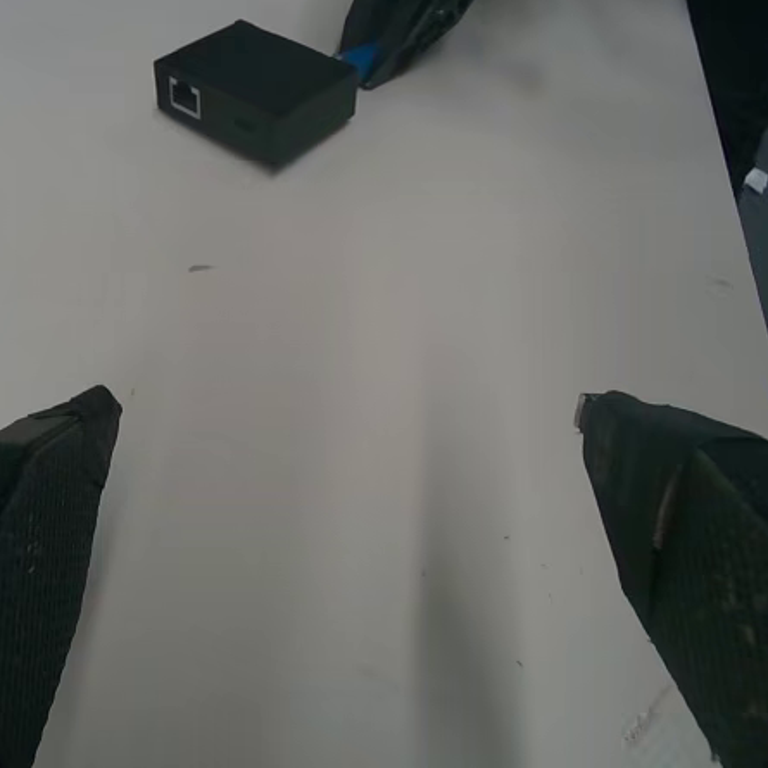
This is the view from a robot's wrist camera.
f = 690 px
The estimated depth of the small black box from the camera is 22cm.
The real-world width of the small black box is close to 6cm.
